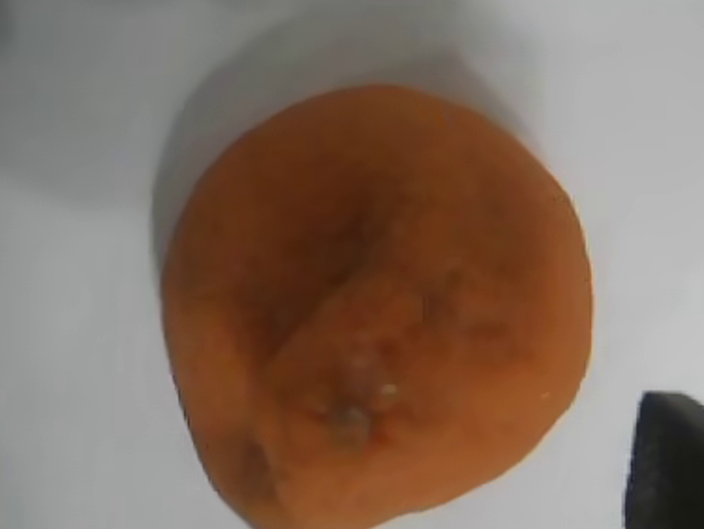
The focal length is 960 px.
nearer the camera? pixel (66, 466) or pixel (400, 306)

pixel (400, 306)

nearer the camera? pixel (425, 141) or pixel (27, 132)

pixel (425, 141)

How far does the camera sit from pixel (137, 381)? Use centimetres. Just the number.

22.4

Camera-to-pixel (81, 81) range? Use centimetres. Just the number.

20.9

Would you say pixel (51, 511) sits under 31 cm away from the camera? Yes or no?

yes

